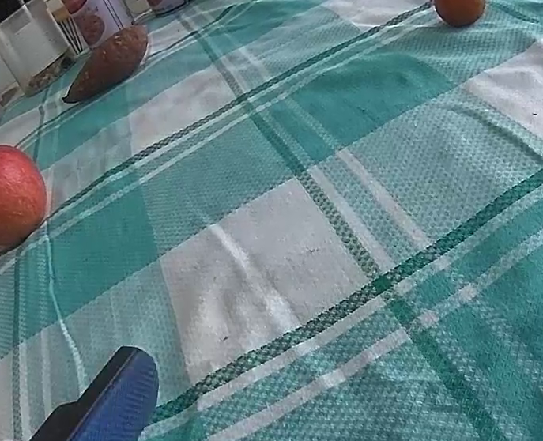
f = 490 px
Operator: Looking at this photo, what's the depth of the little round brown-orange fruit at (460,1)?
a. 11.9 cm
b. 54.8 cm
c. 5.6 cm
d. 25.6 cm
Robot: d. 25.6 cm
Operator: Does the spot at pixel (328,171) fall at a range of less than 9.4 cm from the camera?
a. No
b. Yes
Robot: a. No
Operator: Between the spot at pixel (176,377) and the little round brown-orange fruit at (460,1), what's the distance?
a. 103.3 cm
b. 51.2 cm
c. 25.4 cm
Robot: c. 25.4 cm
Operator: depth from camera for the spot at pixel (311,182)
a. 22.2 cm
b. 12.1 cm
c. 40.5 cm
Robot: a. 22.2 cm
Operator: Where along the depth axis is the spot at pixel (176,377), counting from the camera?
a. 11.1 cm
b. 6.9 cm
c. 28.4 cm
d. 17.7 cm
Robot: d. 17.7 cm
